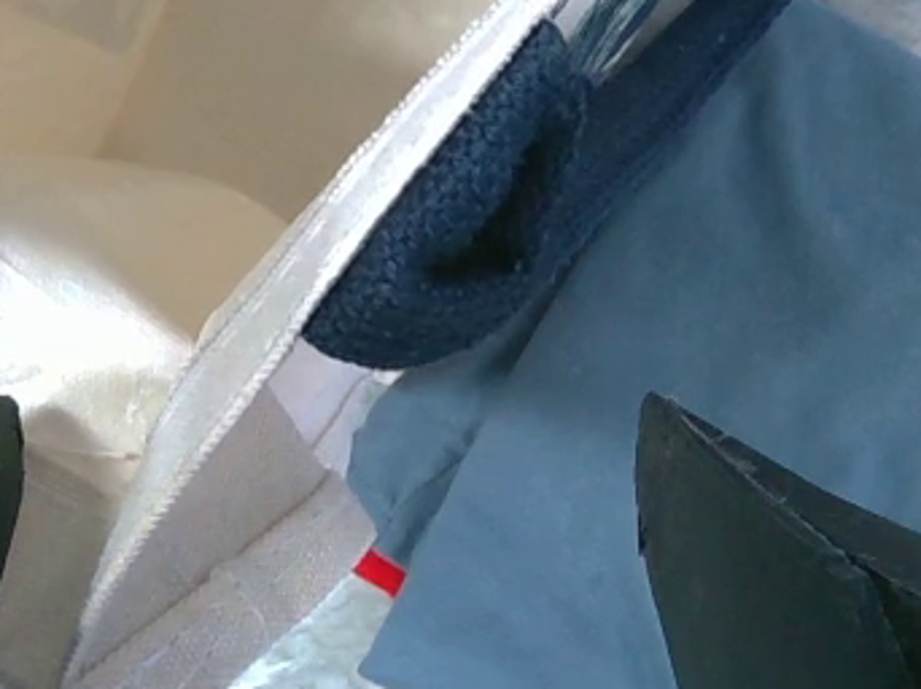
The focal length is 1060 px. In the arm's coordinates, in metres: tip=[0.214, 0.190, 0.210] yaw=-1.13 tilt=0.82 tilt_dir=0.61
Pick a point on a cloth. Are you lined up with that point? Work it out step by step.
Cloth: at (916, 292)
Where the gripper would land if lowered vertically: (321, 424)
Error right in the picture ≈ 0.123 m
Error up in the picture ≈ 0.010 m
Picture right, in the arm's axes = (cos(yaw), sin(yaw)) = (cos(-1.13), sin(-1.13)) = (0.427, -0.904)
Picture up, in the arm's axes = (-sin(yaw), cos(yaw)) = (0.904, 0.427)
Move = error right × picture right + error up × picture up = 0.123 × (0.427, -0.904) + 0.010 × (0.904, 0.427) = (0.062, -0.107) m
Goal = tip + move = (0.214, 0.190) + (0.062, -0.107) = (0.276, 0.083) m
Distance to move = √(0.062² + (-0.107)²) = 0.124 m
Lined up (within 0.02 m)? 0.124 ≥ 0.02, so no
